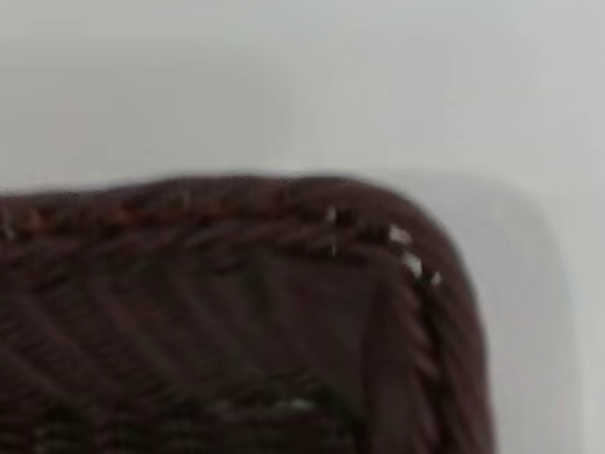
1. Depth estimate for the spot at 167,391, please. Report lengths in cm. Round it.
34
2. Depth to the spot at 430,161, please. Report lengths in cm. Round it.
36
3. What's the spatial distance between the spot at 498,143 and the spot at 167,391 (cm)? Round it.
13
